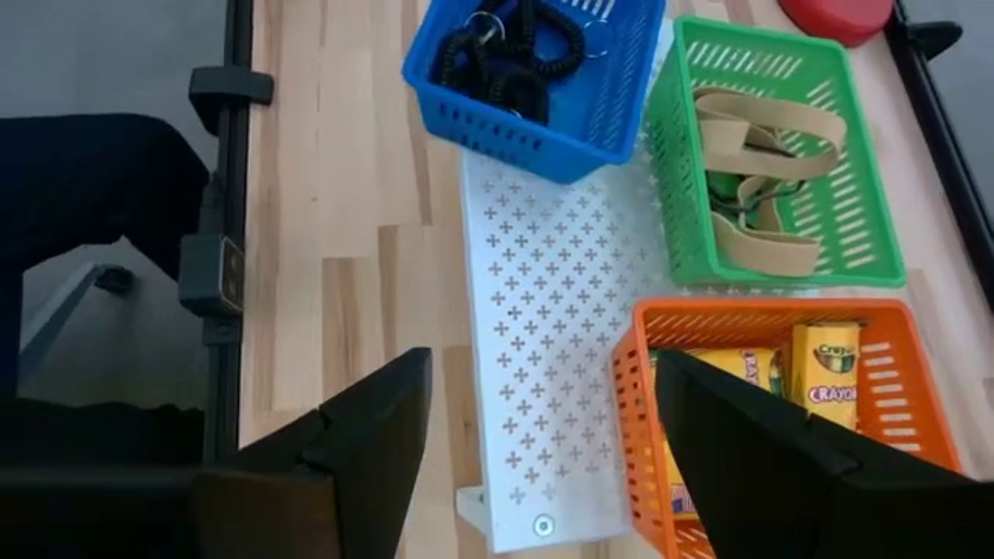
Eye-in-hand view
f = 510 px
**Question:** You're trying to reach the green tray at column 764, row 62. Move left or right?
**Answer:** Should be right.

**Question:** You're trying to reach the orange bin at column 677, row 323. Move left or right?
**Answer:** Should be right.

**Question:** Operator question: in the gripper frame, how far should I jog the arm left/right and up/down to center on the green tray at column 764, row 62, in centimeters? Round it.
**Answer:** Move 15 cm right and 7 cm up.

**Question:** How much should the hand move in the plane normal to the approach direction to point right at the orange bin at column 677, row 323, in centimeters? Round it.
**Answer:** It's 7 cm right and 5 cm down.

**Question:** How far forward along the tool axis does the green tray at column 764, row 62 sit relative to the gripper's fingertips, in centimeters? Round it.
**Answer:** Something like 24 cm.

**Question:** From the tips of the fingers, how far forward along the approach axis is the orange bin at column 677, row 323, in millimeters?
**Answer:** It's 121 mm.

